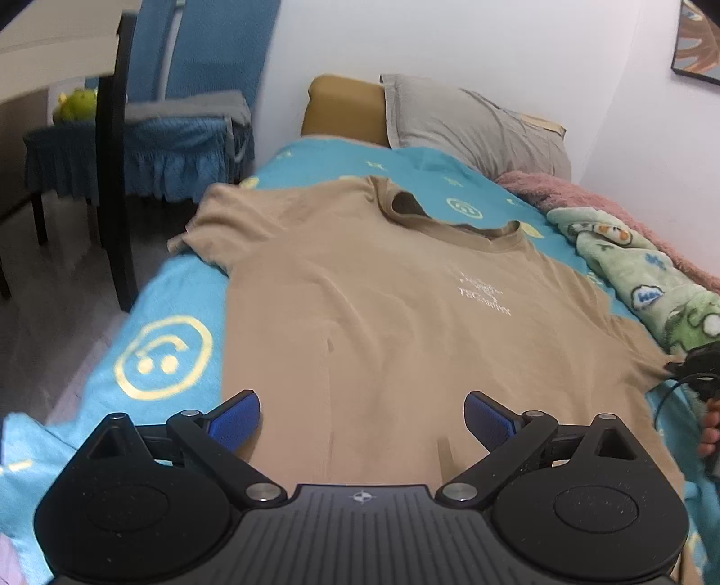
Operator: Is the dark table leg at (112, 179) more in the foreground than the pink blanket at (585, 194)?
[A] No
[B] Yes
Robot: [B] Yes
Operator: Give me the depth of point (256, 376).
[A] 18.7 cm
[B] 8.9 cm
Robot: [A] 18.7 cm
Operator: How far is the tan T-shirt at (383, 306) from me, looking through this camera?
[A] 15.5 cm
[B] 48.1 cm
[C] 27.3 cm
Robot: [C] 27.3 cm
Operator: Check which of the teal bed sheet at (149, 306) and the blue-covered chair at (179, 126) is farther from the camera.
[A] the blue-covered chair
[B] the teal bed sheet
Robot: [A] the blue-covered chair
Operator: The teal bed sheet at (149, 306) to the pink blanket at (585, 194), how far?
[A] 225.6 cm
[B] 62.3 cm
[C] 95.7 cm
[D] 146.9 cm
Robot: [C] 95.7 cm
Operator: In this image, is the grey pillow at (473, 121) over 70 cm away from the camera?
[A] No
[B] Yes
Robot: [B] Yes
